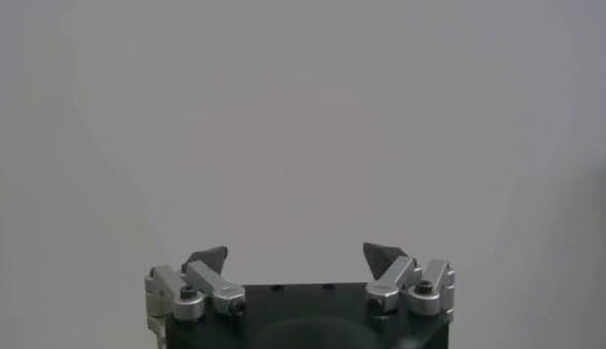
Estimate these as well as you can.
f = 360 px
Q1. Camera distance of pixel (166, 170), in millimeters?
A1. Somewhere near 510 mm.

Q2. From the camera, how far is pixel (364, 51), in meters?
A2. About 0.529 m.

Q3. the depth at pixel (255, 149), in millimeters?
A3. Pixel (255, 149) sits about 518 mm away.

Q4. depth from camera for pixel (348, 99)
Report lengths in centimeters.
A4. I'd say 52.7 cm.

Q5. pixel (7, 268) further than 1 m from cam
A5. No.

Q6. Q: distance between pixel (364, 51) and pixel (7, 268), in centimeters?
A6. It's about 61.6 cm.

